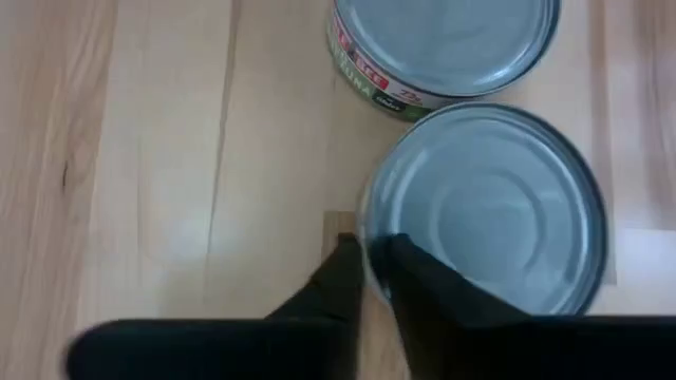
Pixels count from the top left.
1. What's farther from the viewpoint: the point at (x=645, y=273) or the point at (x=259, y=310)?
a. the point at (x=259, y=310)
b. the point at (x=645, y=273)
b.
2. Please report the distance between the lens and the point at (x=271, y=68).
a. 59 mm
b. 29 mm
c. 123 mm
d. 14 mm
c.
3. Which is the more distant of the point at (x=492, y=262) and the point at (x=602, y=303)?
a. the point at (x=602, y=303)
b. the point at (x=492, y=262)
a.
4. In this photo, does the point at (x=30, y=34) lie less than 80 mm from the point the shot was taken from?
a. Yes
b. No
b.
